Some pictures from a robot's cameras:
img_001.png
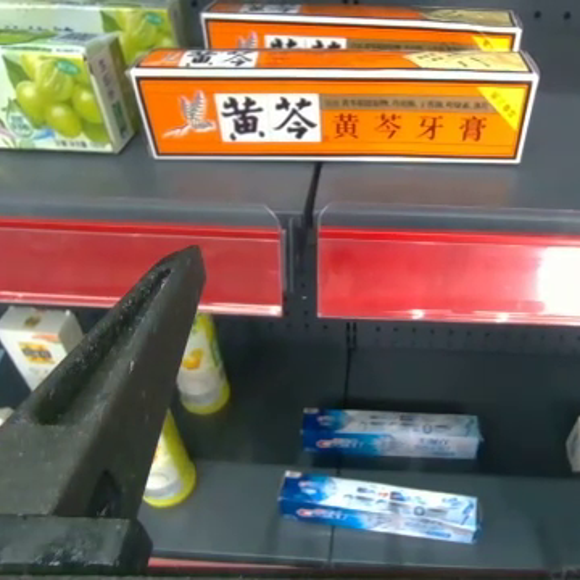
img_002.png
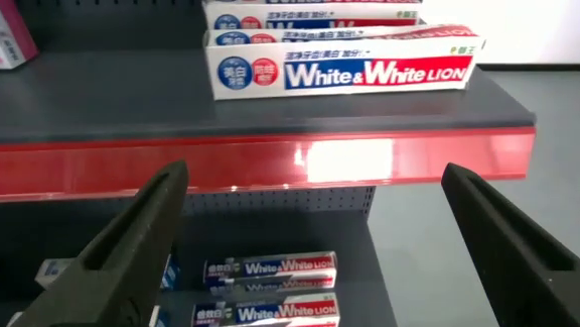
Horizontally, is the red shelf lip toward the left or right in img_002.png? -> Left.
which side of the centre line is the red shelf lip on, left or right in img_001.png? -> Right.
